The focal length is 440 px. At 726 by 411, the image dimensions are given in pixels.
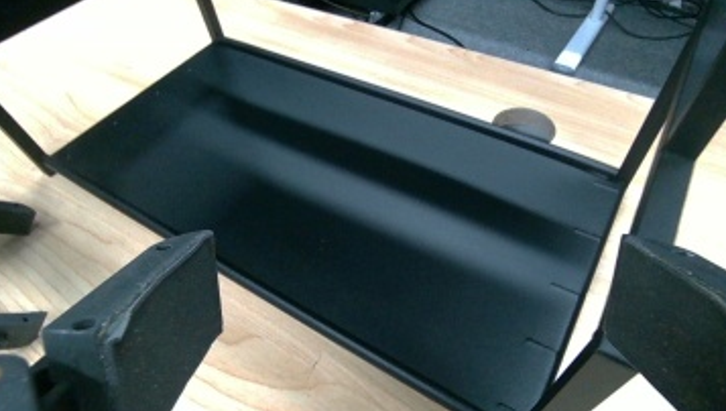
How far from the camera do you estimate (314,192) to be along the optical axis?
0.293m

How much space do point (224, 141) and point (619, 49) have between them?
152.2 cm

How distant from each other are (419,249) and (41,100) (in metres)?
0.368

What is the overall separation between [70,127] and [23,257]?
134 millimetres

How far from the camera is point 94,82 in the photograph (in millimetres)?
413

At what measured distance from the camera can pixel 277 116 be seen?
0.345 meters

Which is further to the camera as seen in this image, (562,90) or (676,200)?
(562,90)

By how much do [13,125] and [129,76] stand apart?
136 millimetres

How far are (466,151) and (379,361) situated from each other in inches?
6.31

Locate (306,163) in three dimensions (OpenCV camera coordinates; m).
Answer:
(-0.039, -0.029, 0.310)

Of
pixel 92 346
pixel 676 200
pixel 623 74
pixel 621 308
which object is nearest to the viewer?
pixel 92 346

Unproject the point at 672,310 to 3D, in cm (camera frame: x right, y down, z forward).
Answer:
(5.4, 1.8, 7.5)

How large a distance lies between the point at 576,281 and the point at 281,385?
0.168m

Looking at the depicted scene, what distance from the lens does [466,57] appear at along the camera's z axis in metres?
0.402

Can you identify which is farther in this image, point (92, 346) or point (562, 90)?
point (562, 90)

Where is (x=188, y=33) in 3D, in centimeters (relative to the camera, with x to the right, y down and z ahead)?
(-17.8, -17.5, 45.9)

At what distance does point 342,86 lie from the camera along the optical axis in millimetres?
363

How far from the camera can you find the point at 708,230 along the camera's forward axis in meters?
0.268

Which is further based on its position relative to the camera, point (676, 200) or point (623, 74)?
point (623, 74)

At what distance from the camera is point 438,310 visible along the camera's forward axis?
23.4 cm

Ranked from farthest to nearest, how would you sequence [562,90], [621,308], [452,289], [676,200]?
1. [562,90]
2. [452,289]
3. [676,200]
4. [621,308]

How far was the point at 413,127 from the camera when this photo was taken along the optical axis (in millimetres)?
327

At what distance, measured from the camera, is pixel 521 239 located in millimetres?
259
